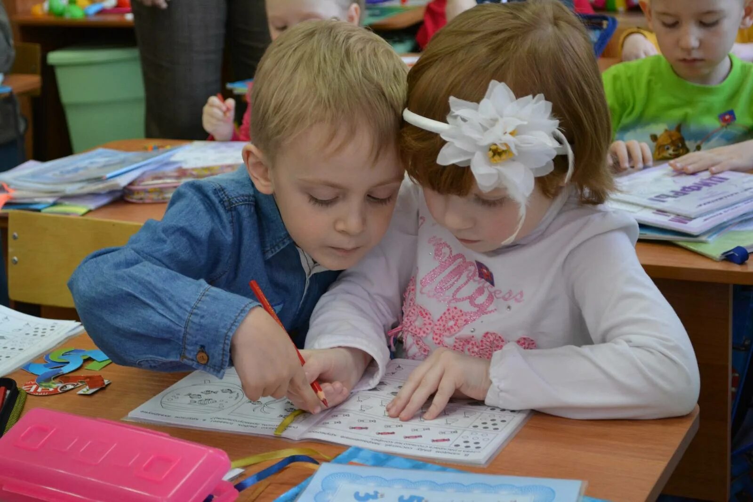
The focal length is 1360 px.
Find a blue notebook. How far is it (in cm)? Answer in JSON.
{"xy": [408, 466], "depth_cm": 121.8}
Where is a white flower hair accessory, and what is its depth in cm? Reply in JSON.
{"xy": [500, 141], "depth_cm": 125.6}
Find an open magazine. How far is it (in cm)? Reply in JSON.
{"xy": [342, 419], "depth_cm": 133.0}
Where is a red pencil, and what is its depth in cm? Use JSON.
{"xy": [274, 317], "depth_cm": 134.1}
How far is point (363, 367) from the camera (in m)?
1.439
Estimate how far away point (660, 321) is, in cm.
132.6
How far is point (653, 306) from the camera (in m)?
1.339
